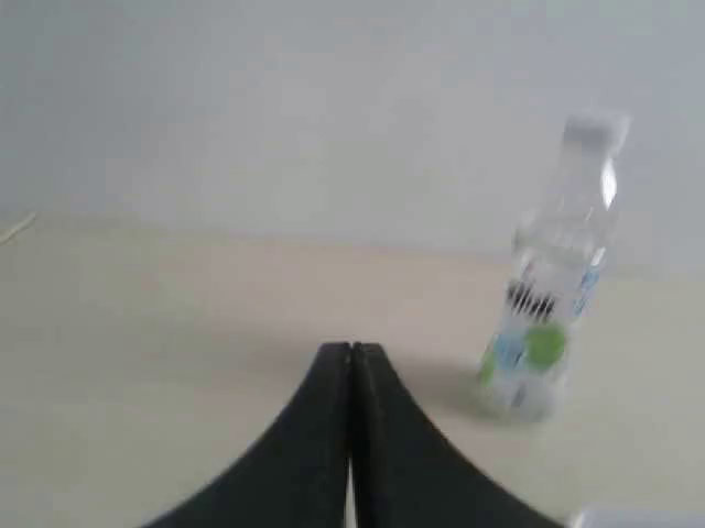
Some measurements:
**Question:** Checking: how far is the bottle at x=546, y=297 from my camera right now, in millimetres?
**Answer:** Somewhere near 391mm.

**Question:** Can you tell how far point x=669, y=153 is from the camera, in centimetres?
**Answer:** 65.2cm, roughly.

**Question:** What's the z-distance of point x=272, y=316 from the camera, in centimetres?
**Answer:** It's 51.9cm away.

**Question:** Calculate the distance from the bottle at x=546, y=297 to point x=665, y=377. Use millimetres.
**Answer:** Straight line: 193mm.

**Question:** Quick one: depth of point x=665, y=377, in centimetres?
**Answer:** Roughly 49.2cm.

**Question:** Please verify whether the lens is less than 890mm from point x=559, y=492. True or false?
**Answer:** True

